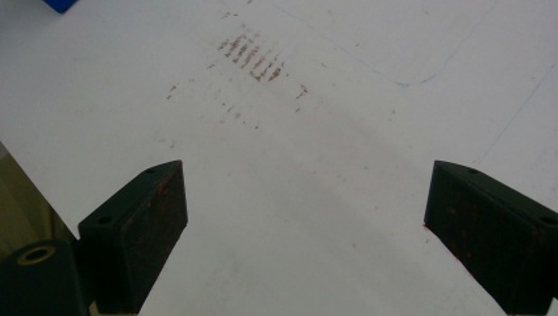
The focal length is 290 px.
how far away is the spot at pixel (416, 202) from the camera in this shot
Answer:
~27.9 centimetres
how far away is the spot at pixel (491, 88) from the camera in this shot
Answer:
~29.9 centimetres
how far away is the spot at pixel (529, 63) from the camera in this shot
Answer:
~30.1 centimetres
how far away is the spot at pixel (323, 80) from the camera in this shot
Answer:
~32.5 centimetres
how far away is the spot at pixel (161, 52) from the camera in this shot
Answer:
~36.1 centimetres
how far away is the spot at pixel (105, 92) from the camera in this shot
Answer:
~35.5 centimetres
